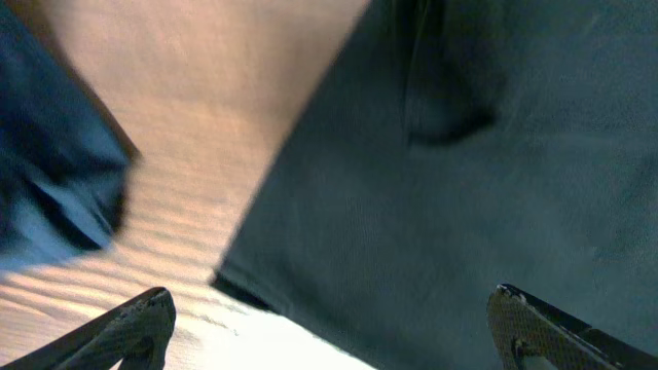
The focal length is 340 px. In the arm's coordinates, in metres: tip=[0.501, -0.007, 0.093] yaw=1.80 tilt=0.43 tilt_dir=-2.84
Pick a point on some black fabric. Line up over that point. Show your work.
Black fabric: pixel (460, 181)
Where the gripper would land: (335, 237)
Offset right in the image ~ 0.071 m
Offset up in the image ~ 0.034 m
Image right, in the arm's axes = (cos(yaw), sin(yaw)) = (cos(1.80), sin(1.80)) = (-0.227, 0.974)
Image up, in the arm's axes = (-sin(yaw), cos(yaw)) = (-0.974, -0.227)
Move = offset right * image right + offset up * image up = 0.071 * (-0.227, 0.974) + 0.034 * (-0.974, -0.227) = (-0.049, 0.061) m
Goal = tip + move = (0.501, -0.007) + (-0.049, 0.061) = (0.452, 0.054) m
Length of the move = sqrt((-0.049)**2 + 0.061**2) = 0.078 m
Lined up before moving (within 0.02 m)? 0.078 >= 0.02, so no
